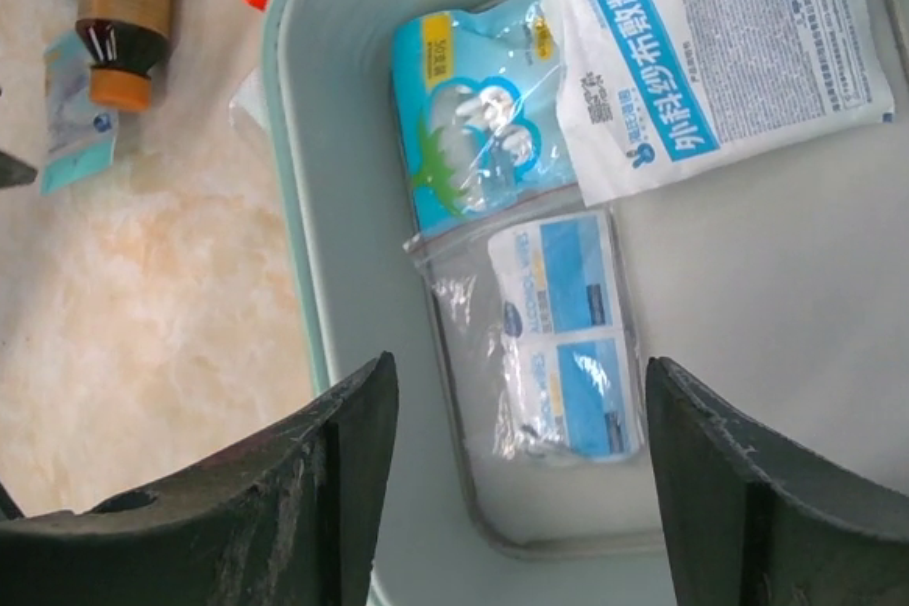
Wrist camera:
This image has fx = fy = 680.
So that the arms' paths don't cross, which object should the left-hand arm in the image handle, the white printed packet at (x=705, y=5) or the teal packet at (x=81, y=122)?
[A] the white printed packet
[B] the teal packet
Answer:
B
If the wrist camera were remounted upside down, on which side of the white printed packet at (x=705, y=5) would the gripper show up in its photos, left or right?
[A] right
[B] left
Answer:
A
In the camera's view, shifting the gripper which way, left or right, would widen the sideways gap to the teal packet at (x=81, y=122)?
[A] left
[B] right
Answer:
B
